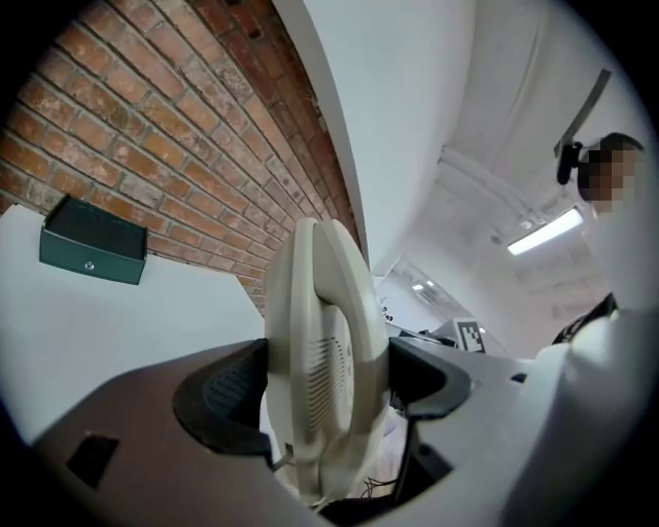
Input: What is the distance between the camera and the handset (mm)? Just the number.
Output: 99
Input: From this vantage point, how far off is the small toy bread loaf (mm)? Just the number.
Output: No small toy bread loaf in this image
